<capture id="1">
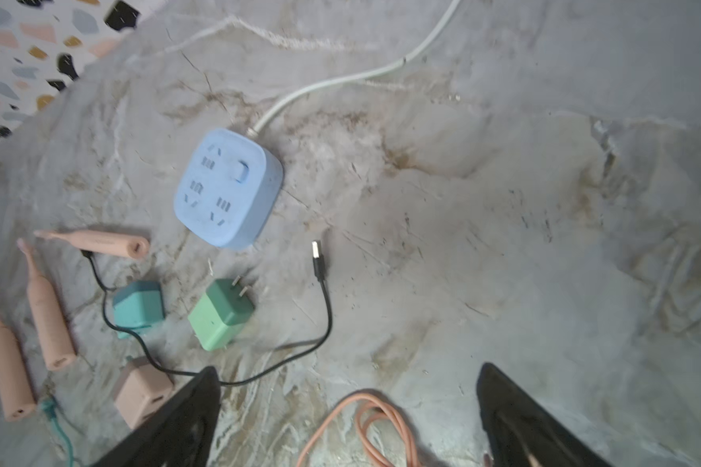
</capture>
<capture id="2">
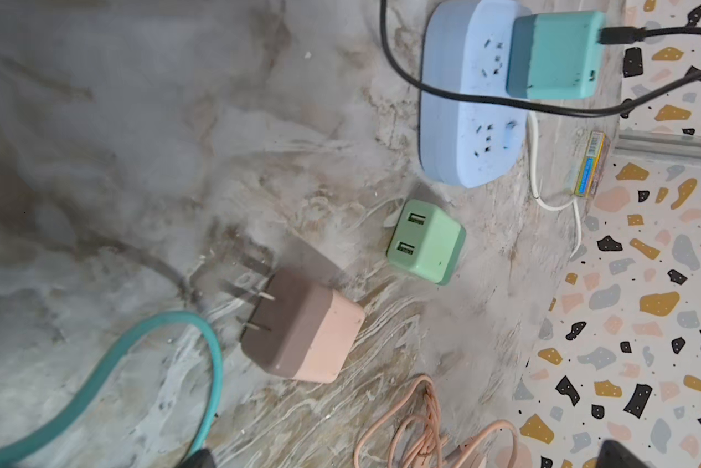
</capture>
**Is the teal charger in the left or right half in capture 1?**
Left.

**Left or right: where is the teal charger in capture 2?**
Right.

